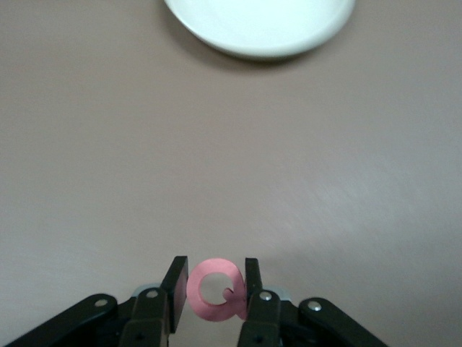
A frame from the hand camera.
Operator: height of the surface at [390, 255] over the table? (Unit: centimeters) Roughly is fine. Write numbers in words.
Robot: Zero centimetres
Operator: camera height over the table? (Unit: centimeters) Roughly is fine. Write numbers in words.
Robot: Twenty-three centimetres
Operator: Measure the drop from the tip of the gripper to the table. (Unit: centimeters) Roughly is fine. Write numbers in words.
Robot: Six centimetres
